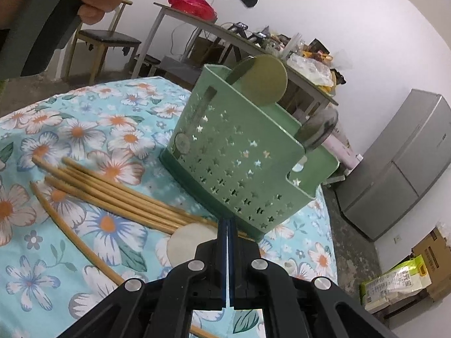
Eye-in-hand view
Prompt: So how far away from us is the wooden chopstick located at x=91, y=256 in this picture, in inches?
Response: ~5.2 inches.

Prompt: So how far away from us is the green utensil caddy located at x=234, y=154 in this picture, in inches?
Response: ~8.4 inches.

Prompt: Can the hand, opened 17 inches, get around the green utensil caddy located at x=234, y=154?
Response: Yes.

